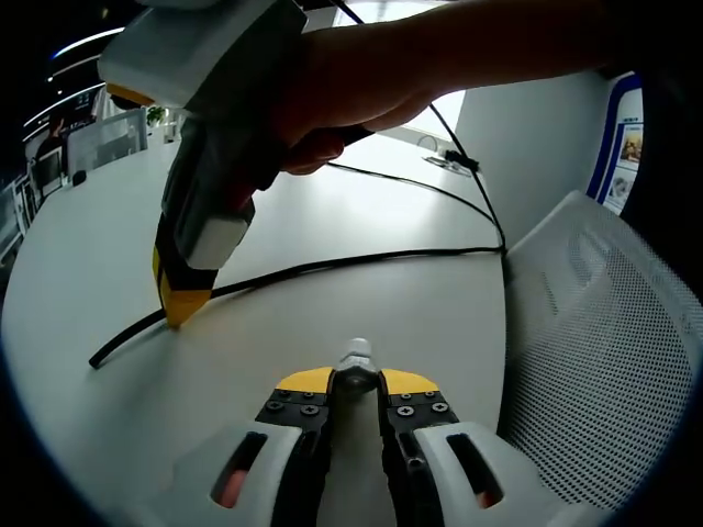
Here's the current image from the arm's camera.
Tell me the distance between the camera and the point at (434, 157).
about 119.6 centimeters
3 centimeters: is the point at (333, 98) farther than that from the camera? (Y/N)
Y
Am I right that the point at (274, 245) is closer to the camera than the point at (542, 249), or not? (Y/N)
Y
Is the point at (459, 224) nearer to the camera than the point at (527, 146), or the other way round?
the point at (459, 224)
